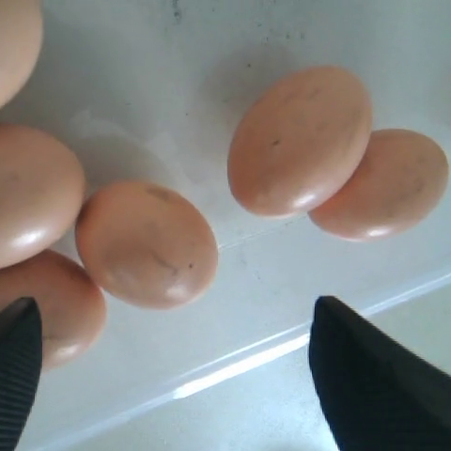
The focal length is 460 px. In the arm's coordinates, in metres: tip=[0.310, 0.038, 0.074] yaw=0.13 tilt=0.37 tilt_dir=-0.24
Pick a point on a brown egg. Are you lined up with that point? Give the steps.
Brown egg: at (299, 145)
Where the gripper would land: (147, 262)
Gap right in the image ≈ 0.054 m
Gap up in the image ≈ 0.031 m
Image right, in the arm's axes = (cos(yaw), sin(yaw)) = (cos(0.13), sin(0.13)) = (0.992, 0.130)
Image up, in the arm's axes = (-sin(yaw), cos(yaw)) = (-0.130, 0.992)
Move = gap right × image right + gap up × image up = 0.054 × (0.992, 0.130) + 0.031 × (-0.130, 0.992) = (0.050, 0.038) m
Goal = tip + move = (0.310, 0.038) + (0.050, 0.038) = (0.360, 0.076) m
Length of the move = √(0.050² + 0.038²) = 0.063 m
Lined up (within 0.02 m)? 0.063 ≥ 0.02, so no
